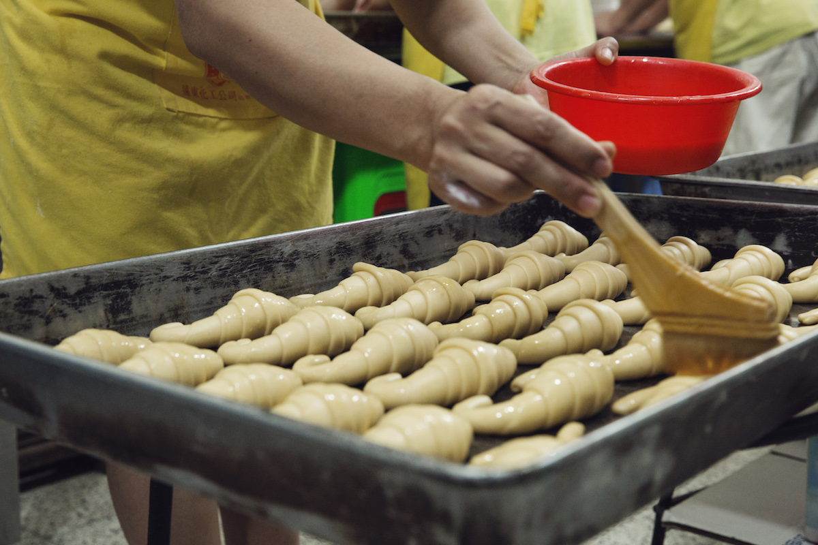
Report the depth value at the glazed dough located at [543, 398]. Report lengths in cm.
78.7 centimetres.
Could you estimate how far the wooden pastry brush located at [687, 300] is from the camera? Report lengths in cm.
81.1 centimetres.
